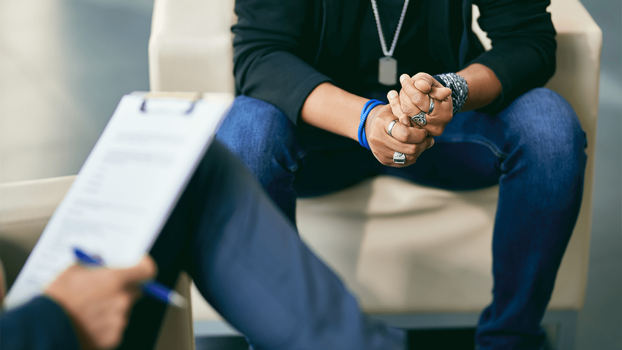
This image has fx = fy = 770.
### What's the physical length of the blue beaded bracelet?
It measures roughly 7.0 cm.

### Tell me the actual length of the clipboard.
30.4 cm end to end.

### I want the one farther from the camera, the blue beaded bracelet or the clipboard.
I think the blue beaded bracelet.

